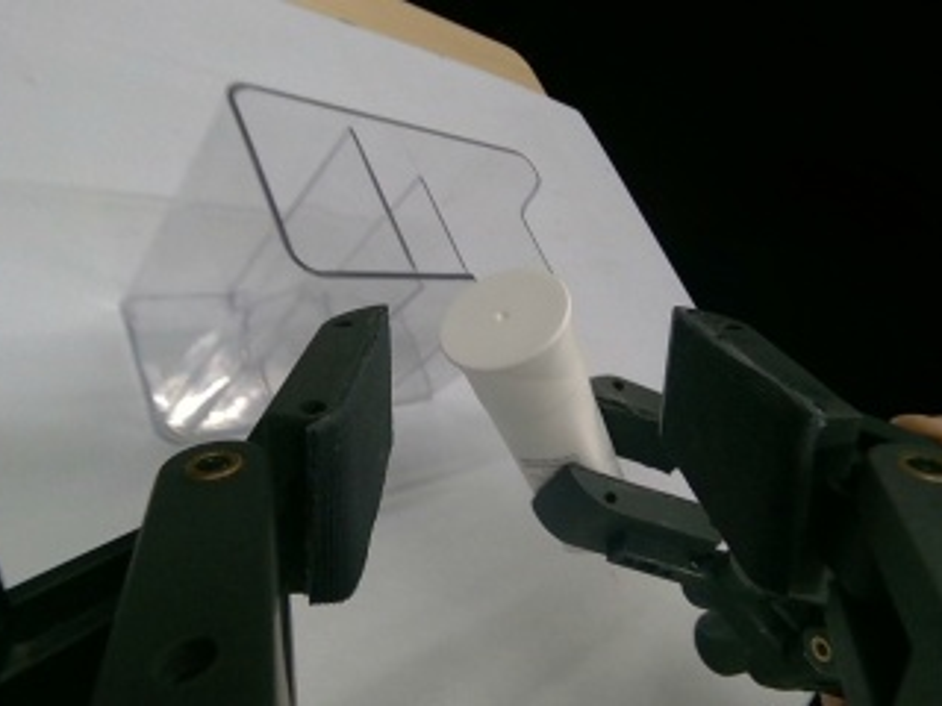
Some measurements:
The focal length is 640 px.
Since the organizer @ 348,210 won't move, the white tube must go to the left in the image to meet it.
the depth move for the organizer @ 348,210 to reach the white tube, relative to the camera, is closer
Sliding the organizer @ 348,210 over to the white tube would move it in the image in this vertical direction: down.
